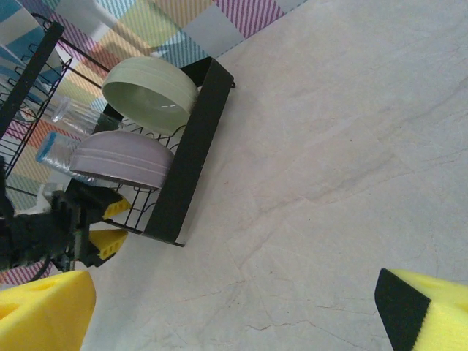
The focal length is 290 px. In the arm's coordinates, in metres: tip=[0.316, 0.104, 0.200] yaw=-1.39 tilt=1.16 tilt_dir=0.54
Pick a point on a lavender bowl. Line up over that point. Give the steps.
Lavender bowl: at (121, 161)
Going straight down, the gripper lands at: (393, 328)
Offset right in the image ≈ -0.224 m
Offset up in the image ≈ 0.186 m
Image right, in the arm's axes = (cos(yaw), sin(yaw)) = (cos(-1.39), sin(-1.39)) = (0.180, -0.984)
Image up, in the arm's axes = (-sin(yaw), cos(yaw)) = (0.984, 0.180)
Move = offset right × image right + offset up × image up = -0.224 × (0.180, -0.984) + 0.186 × (0.984, 0.180) = (0.143, 0.254) m
Goal = tip + move = (0.316, 0.104) + (0.143, 0.254) = (0.459, 0.358) m
Length of the move = √(0.143² + 0.254²) = 0.291 m
Already lined up (within 0.02 m)? 0.291 ≥ 0.02, so no
